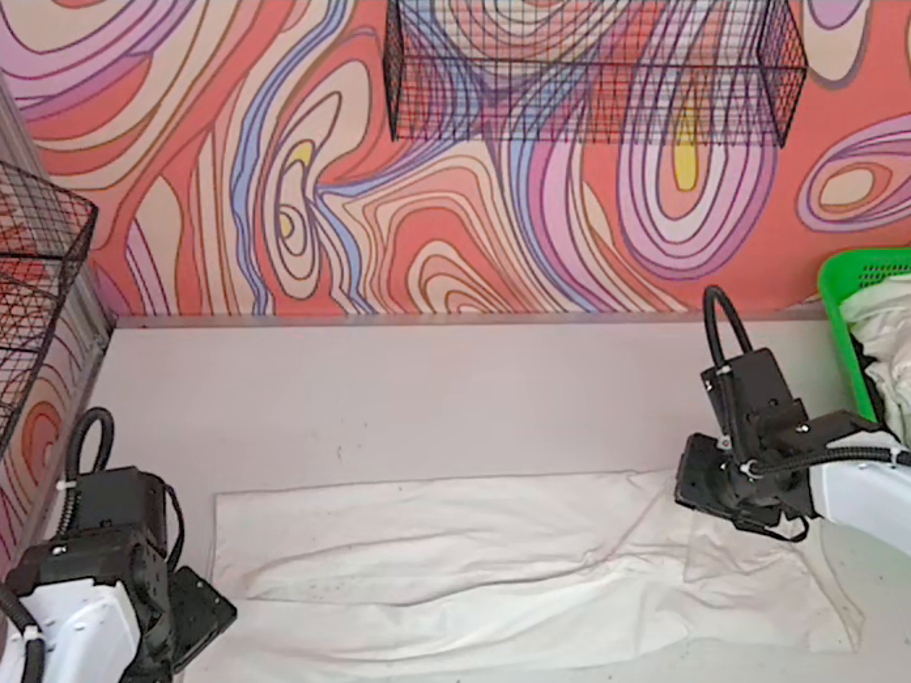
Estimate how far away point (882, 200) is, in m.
1.161
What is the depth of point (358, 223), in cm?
117.7
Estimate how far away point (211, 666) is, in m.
0.920
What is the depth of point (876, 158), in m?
1.115
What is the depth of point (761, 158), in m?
1.121
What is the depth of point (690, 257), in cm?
122.2
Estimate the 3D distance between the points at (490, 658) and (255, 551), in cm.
27.6
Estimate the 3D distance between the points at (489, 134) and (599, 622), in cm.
55.7
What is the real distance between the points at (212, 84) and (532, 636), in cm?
67.6
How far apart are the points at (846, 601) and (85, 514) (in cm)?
71.5
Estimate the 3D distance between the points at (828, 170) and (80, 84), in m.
0.843
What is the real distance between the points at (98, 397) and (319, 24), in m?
0.526
